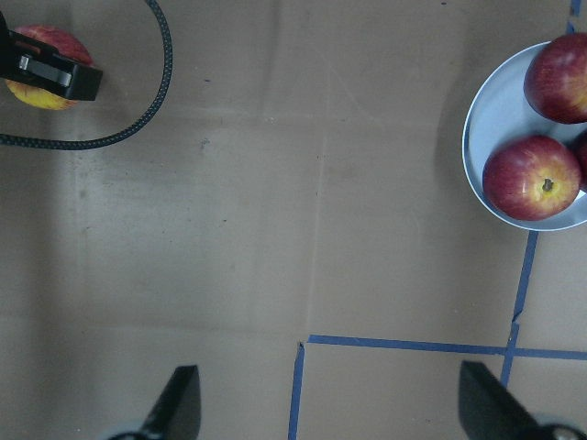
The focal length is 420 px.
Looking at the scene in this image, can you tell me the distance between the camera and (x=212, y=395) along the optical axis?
1.607 feet

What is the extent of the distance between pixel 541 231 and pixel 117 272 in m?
0.458

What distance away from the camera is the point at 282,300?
466 mm

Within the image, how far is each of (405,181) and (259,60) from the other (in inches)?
7.56

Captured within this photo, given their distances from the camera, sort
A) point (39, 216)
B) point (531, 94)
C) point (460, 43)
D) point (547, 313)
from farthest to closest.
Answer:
1. point (547, 313)
2. point (39, 216)
3. point (460, 43)
4. point (531, 94)

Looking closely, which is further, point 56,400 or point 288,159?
point 56,400

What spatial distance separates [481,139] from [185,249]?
0.326 meters

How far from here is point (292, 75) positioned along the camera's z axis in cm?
41.7

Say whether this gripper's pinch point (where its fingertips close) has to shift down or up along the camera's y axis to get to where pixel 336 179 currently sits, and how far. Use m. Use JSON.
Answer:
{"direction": "up", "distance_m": 0.099}

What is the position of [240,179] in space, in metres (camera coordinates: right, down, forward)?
(-0.060, -0.039, 0.438)

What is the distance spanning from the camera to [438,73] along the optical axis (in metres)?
0.419

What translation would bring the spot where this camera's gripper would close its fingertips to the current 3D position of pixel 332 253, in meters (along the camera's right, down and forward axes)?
(0.025, -0.021, 0.296)

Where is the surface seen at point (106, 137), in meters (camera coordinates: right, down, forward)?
(-0.193, -0.080, 0.426)

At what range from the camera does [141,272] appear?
457mm

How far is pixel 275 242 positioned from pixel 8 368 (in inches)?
13.41

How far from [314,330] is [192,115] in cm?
26.5

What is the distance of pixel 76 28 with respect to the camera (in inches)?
15.98

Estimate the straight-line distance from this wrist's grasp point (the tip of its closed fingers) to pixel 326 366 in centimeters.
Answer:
34.3

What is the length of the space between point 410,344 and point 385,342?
28 mm

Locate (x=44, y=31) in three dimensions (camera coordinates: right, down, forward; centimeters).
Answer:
(-21.3, -15.6, 35.3)

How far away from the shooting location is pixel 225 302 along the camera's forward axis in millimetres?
466

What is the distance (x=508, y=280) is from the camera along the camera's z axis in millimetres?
464

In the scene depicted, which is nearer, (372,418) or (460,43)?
(460,43)

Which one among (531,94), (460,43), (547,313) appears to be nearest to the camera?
(531,94)

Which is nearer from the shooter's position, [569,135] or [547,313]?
[569,135]

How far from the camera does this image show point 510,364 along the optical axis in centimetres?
48.6

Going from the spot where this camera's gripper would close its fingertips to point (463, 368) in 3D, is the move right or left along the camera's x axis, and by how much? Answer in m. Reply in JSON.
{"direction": "right", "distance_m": 0.044}
